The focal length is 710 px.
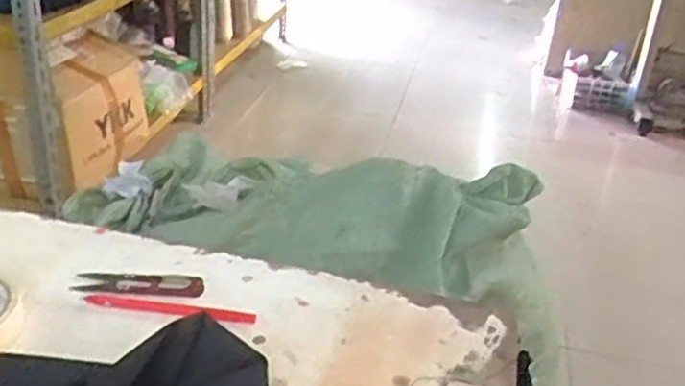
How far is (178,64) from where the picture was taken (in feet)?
7.237

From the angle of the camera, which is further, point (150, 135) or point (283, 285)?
point (150, 135)

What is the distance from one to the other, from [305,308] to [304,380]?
0.076m

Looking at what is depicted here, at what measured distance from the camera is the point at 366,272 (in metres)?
0.725

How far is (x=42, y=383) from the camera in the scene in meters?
0.442

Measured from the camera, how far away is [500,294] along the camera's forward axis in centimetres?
74.4

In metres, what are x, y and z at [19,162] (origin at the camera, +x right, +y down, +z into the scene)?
(-0.741, -0.069, 1.623)

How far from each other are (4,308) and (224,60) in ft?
7.489

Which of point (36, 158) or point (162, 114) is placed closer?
point (36, 158)

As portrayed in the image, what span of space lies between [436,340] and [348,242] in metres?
0.209

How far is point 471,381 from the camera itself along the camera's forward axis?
508mm

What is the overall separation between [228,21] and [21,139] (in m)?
1.214

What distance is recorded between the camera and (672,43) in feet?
8.503

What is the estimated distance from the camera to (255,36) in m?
2.826

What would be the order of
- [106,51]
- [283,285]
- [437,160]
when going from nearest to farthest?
[283,285]
[106,51]
[437,160]

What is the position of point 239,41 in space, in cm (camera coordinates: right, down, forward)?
(-39.5, -57.9, 270.9)

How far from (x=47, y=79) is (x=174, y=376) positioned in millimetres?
1248

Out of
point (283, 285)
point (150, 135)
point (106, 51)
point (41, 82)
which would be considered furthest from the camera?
point (150, 135)

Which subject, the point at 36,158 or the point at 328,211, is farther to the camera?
the point at 36,158

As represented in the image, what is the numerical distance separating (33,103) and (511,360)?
1289 mm

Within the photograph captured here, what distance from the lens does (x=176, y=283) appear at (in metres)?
0.577

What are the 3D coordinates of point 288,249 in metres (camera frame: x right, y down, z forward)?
(-0.056, 0.058, 0.736)

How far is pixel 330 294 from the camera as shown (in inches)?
22.91
